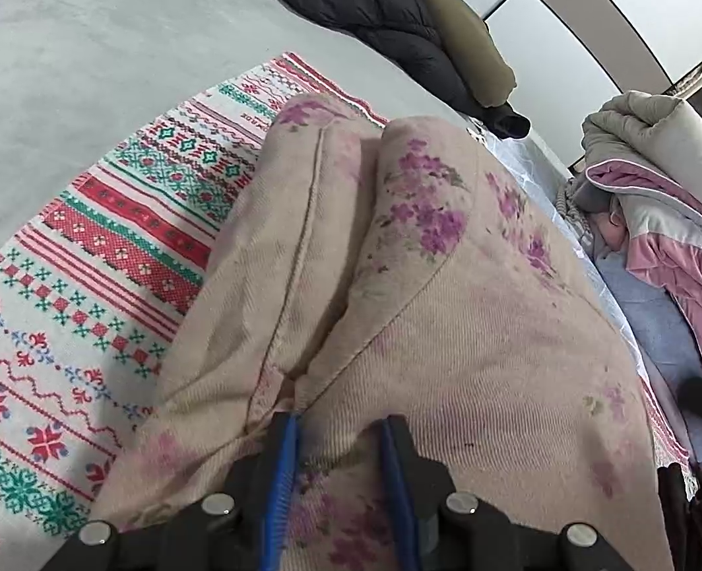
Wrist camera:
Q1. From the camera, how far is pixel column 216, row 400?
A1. Maybe 10.9 centimetres.

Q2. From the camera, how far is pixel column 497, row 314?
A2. Maybe 14.0 centimetres.

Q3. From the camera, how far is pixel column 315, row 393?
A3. Maybe 11.3 centimetres.

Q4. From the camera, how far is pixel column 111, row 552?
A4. Maybe 5.4 centimetres.

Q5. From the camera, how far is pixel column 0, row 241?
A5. Maybe 13.9 centimetres.

